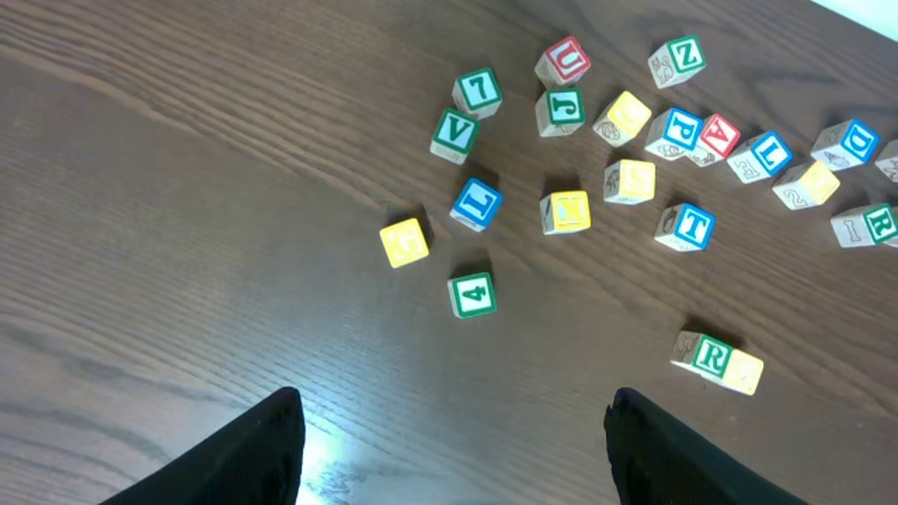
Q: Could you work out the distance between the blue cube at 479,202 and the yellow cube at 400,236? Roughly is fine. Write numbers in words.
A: seven centimetres
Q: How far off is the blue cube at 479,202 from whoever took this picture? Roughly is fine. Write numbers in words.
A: thirty-five centimetres
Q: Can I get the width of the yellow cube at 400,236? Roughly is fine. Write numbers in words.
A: three centimetres
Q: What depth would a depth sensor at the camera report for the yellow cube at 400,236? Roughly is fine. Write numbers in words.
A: thirty-five centimetres
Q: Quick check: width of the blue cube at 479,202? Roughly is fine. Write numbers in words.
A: three centimetres
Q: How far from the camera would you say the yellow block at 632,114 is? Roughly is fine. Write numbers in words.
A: thirty-eight centimetres
